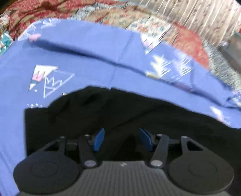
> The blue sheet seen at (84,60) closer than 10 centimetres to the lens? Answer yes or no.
no
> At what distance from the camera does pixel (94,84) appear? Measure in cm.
Estimated at 24.4 centimetres.
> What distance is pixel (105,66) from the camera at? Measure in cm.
Pixel (105,66) sits about 29.6 centimetres away.
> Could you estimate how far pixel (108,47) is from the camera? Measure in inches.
Looks like 12.5 inches.
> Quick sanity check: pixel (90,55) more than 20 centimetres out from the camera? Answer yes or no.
yes
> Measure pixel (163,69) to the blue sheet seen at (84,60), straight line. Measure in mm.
~246 millimetres
